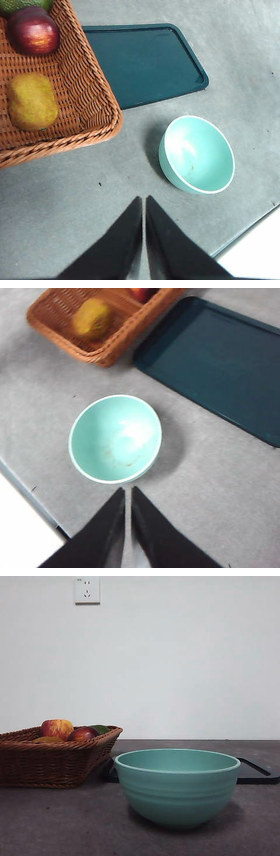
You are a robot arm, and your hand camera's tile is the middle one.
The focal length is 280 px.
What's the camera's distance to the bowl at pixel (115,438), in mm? ~402 mm
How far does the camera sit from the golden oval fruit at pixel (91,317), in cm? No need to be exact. ~44 cm
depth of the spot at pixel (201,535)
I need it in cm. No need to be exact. ~33 cm
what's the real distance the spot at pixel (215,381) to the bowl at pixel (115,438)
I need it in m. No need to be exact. ~0.16 m
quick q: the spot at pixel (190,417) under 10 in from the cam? no
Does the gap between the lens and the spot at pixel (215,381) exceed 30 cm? yes
